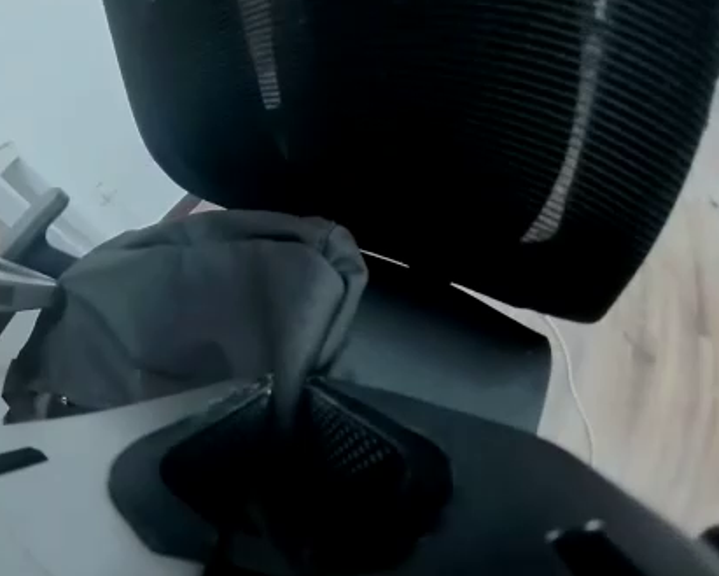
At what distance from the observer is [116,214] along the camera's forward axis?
70.8 centimetres

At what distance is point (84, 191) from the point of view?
56.5cm

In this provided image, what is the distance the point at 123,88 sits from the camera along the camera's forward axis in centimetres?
51.3

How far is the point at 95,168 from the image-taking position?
0.564 metres

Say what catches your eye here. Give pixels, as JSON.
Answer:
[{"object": "bag", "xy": [182, 300]}, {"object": "tall backrest", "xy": [460, 35]}]

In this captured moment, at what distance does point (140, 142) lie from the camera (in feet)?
2.197

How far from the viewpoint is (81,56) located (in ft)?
1.093
